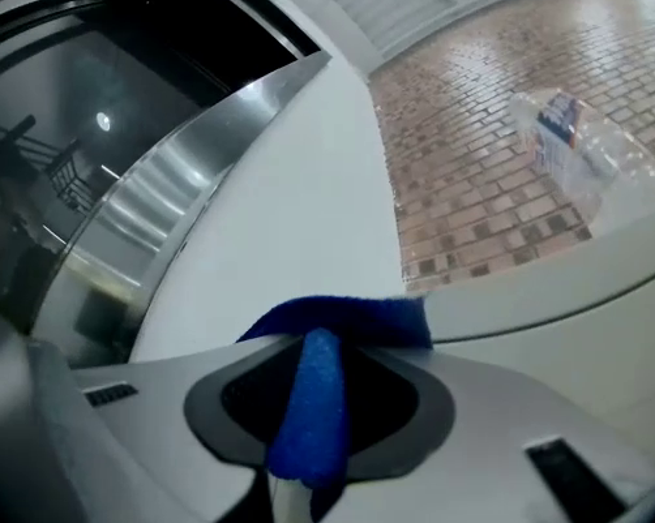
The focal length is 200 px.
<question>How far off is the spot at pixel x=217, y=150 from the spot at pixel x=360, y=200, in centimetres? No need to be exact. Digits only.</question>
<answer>40</answer>
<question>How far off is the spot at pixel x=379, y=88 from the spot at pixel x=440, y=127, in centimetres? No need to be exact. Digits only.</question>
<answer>141</answer>
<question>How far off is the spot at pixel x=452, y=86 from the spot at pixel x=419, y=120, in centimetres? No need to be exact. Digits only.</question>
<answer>34</answer>
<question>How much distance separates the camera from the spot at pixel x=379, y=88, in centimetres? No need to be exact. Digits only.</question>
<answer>155</answer>
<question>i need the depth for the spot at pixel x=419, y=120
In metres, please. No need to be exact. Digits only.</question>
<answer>0.86</answer>
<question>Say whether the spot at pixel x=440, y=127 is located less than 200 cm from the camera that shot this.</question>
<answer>yes</answer>
